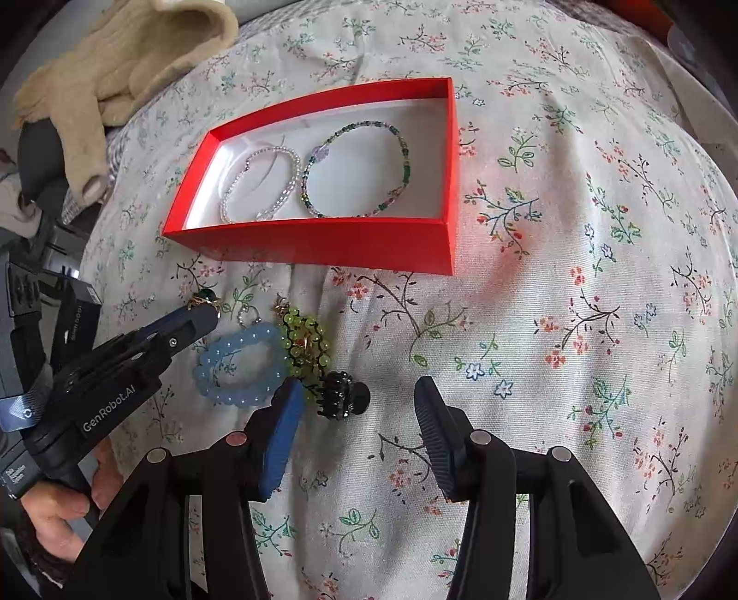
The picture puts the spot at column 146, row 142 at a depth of thirty-eight centimetres.
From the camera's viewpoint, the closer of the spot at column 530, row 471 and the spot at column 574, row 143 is the spot at column 530, row 471.
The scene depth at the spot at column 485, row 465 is six centimetres.
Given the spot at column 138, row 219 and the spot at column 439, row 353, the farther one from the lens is the spot at column 138, row 219.
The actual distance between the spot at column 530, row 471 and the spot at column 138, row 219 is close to forty-two centimetres.
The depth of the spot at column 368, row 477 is thirteen centimetres.
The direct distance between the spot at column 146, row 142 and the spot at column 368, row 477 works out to sixty-seven centimetres.
